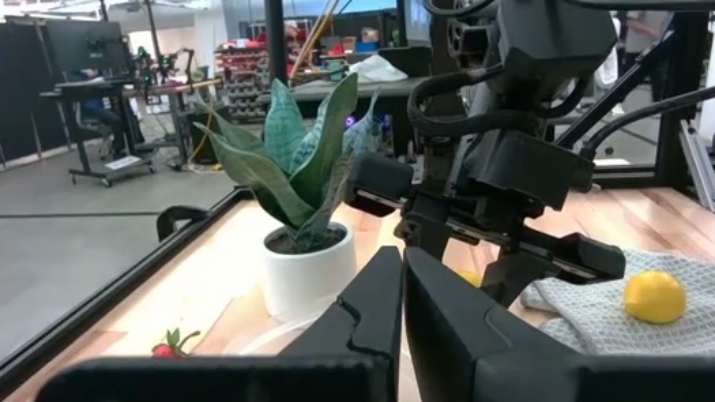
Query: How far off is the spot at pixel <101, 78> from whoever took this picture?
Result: 3.83 m.
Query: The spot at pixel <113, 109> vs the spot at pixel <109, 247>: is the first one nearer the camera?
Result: No.
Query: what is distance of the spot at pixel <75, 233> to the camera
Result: 2.76 m.
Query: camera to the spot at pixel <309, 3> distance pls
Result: 4.04 m.
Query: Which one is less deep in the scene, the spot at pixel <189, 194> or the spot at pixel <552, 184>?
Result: The spot at pixel <552, 184>.
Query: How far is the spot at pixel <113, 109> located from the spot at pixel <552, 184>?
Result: 4.28 m.
